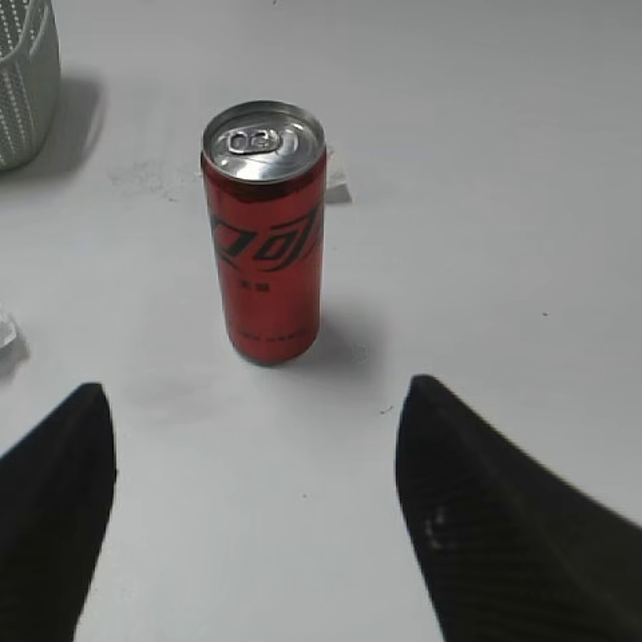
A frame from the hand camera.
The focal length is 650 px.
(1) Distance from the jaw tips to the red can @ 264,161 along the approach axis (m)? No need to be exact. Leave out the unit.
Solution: 0.17
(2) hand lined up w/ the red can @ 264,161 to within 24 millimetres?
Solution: Yes.
